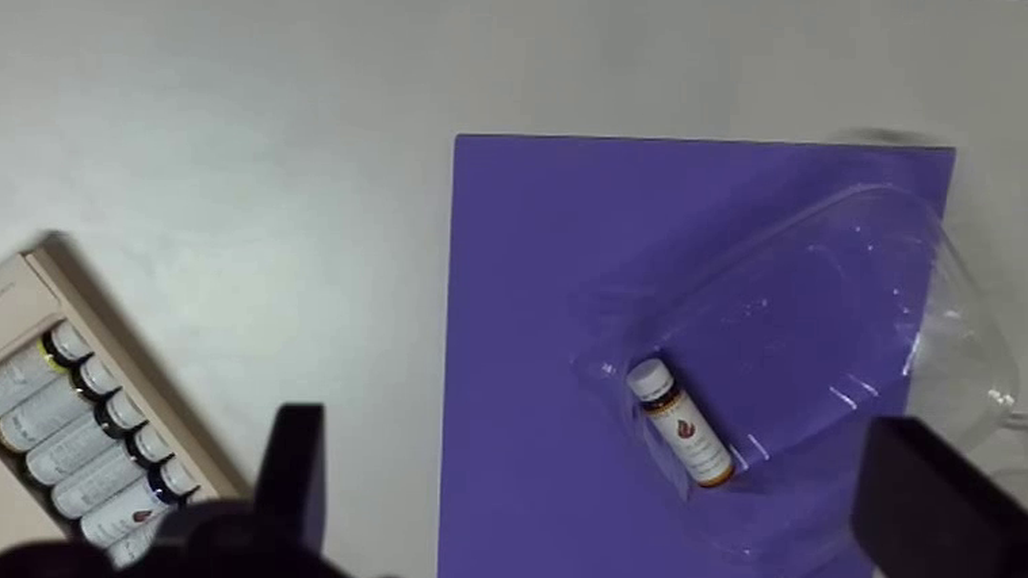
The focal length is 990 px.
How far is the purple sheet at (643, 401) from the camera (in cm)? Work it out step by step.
True size: about 31.8 cm
Edge pixels: (445, 396), (1010, 412)
Apparent size = sqrt((1010 - 445)^2 + (412 - 396)^2) = 565 px
Depth = focal length * true size / apparent size = 990 * 31.8 / 565 = 55.7 cm
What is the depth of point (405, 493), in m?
0.581
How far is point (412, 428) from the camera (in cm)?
56.8
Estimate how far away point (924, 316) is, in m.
0.542
